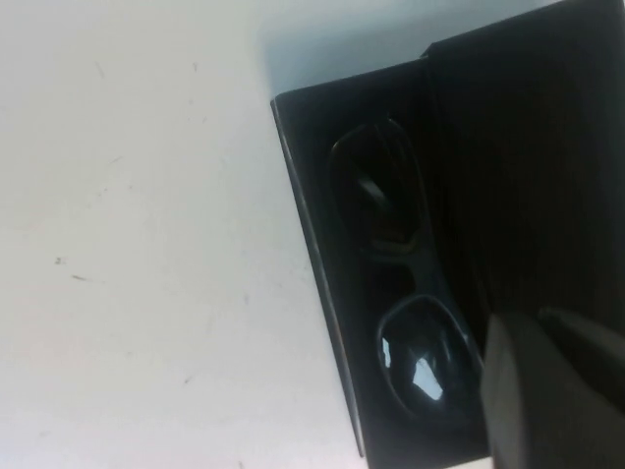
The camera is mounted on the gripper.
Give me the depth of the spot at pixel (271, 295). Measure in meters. Estimated at 0.277 m.
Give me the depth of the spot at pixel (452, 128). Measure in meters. Estimated at 0.245 m.
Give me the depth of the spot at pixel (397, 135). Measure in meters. Estimated at 0.248 m.
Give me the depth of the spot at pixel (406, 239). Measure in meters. Estimated at 0.248 m.
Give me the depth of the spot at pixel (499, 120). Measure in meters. Estimated at 0.238 m.
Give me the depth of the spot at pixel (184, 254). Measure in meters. Estimated at 0.276 m.
